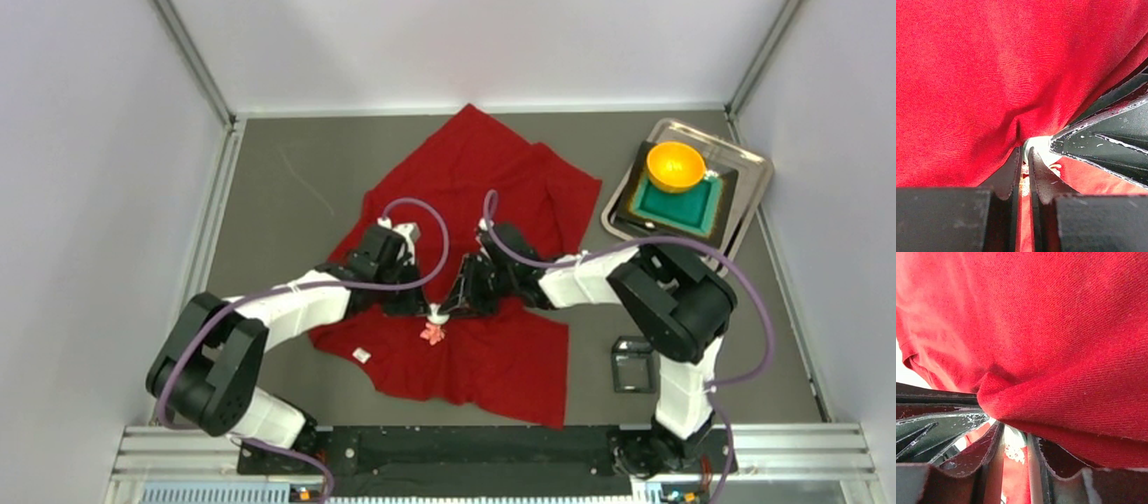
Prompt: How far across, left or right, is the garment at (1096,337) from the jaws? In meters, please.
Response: It's 0.032 m to the right.

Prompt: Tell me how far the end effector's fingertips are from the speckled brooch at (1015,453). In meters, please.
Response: Roughly 0.043 m.

